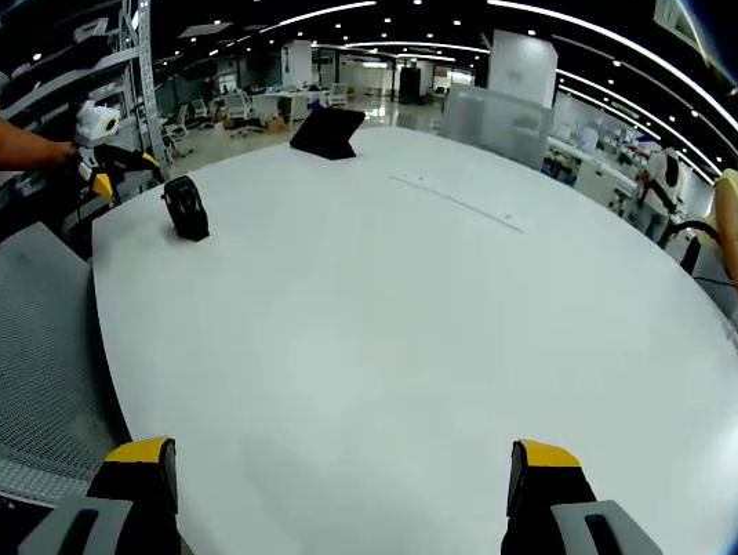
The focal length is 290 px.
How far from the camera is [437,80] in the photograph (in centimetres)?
502.9

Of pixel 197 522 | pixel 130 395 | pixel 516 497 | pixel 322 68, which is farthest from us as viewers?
pixel 322 68

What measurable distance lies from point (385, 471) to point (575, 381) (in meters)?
0.212

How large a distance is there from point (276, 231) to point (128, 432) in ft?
1.009

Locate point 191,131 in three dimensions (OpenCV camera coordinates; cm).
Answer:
(-301.2, -263.3, 395.4)

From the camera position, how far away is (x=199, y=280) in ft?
0.993

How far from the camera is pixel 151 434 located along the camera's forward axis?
6.21 inches

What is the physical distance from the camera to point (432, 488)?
0.525ft

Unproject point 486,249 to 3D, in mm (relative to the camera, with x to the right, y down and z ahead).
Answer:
(166, -41, 389)

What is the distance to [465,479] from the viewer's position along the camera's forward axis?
0.541ft

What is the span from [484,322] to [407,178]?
37.7 cm

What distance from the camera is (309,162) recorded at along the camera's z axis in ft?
2.050

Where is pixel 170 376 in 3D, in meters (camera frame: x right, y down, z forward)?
(-0.175, 0.085, 0.204)

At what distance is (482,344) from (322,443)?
0.565ft

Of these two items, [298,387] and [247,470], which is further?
[298,387]

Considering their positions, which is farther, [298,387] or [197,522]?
[298,387]

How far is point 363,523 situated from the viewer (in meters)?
0.138

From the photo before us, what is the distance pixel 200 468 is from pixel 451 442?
18.7 cm

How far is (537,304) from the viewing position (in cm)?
31.2

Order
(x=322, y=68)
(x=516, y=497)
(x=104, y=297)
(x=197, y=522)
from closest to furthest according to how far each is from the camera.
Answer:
1. (x=516, y=497)
2. (x=197, y=522)
3. (x=104, y=297)
4. (x=322, y=68)

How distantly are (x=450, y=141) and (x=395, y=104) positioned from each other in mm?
5002

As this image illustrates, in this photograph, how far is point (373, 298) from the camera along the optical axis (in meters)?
0.298

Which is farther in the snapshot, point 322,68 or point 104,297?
point 322,68
